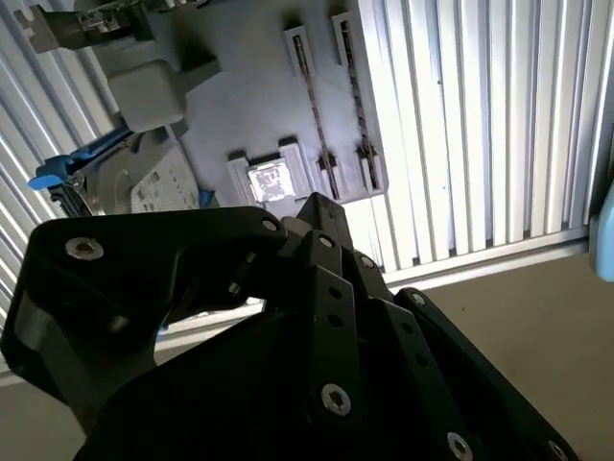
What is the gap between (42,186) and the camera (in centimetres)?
18.0

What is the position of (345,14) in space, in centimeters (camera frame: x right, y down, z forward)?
(2.8, -15.3, 26.8)

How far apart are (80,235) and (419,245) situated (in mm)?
365

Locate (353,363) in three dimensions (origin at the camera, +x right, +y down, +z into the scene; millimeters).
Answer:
(9, 25, 72)

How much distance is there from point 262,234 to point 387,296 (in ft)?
0.13

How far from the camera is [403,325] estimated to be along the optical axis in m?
0.09

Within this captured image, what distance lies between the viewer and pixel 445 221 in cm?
38.8

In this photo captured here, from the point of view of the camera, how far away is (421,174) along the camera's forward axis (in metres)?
0.36

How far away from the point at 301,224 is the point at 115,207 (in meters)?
0.13

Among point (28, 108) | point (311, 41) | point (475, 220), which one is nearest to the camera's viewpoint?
point (311, 41)

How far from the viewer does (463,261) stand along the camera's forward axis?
1.353ft

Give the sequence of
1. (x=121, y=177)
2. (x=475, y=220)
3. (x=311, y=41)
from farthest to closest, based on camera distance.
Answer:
(x=475, y=220), (x=311, y=41), (x=121, y=177)

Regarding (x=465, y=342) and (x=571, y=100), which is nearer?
(x=465, y=342)

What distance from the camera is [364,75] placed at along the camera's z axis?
30.7 centimetres

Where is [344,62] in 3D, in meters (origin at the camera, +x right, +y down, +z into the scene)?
(0.029, -0.125, 0.285)

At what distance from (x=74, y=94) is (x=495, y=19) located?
34.8cm

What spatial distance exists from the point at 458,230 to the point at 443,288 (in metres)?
0.08

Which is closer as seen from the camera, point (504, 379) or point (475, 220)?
point (504, 379)

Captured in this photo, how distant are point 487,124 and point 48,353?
363 mm

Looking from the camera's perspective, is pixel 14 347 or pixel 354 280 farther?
pixel 354 280

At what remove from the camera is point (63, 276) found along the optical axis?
0.07 meters

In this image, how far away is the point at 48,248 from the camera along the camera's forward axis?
0.229 feet

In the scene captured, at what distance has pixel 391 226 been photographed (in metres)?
0.39
